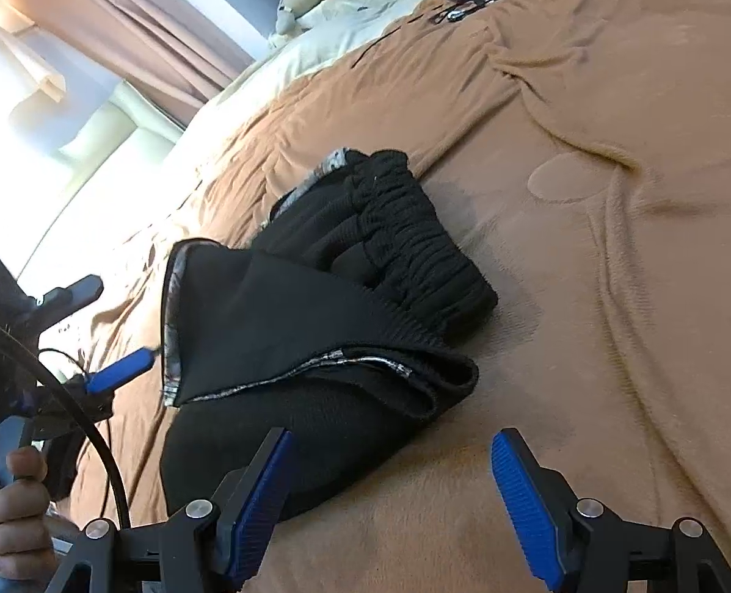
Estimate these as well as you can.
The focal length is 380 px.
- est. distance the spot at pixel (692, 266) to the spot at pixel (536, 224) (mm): 87
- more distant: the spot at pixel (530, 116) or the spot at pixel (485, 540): spot at pixel (530, 116)
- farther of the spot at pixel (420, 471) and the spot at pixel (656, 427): spot at pixel (420, 471)
